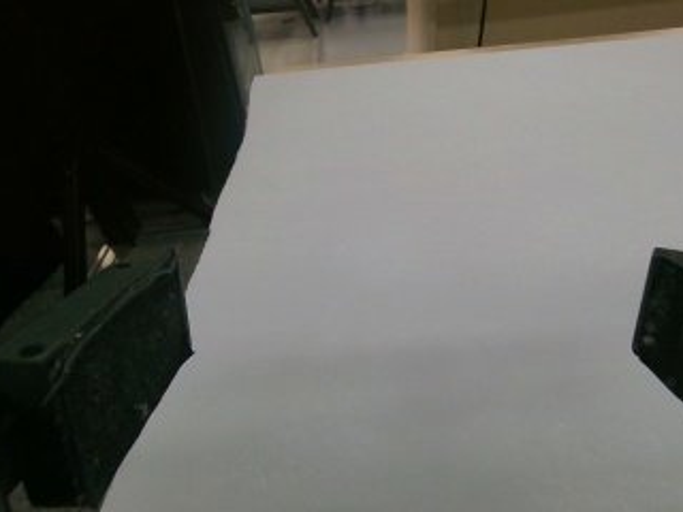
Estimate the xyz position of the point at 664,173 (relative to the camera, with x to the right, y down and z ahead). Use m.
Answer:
(0.170, -0.043, 0.234)

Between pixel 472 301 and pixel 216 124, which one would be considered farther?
pixel 216 124

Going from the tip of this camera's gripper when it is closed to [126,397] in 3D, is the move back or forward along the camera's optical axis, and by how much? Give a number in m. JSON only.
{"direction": "back", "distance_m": 0.035}

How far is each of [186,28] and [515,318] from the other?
4.432 ft

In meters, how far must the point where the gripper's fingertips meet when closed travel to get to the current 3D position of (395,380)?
0.060

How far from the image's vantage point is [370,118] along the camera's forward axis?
12.58 inches

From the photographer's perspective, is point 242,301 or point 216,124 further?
point 216,124

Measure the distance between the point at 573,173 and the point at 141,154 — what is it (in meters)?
1.317

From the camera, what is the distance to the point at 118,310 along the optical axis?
0.243 ft

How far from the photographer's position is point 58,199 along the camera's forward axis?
1.143 meters

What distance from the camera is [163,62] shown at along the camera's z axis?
1257mm

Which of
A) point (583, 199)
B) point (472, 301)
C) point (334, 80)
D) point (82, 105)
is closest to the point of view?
point (472, 301)

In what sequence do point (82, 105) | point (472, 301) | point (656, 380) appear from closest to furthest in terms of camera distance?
point (656, 380), point (472, 301), point (82, 105)

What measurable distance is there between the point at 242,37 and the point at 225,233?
57.65 inches

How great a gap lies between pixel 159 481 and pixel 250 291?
8.0 cm

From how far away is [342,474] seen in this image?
13.4 cm

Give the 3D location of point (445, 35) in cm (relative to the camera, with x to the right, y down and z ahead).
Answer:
(33.1, -70.3, 145.5)

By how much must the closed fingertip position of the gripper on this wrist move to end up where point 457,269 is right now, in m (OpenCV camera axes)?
(0.034, 0.004, 0.083)

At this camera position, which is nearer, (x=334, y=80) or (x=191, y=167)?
(x=334, y=80)

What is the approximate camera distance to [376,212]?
23.4 centimetres

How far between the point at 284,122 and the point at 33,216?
103.6 cm

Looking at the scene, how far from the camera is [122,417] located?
7.4cm

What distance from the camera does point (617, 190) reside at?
0.742ft

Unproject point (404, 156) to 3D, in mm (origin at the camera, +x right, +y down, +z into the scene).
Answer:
(38, -59, 274)

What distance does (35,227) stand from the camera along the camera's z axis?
1117 mm

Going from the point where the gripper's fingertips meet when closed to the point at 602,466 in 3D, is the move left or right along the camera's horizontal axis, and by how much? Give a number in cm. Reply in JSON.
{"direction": "right", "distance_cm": 5.8}
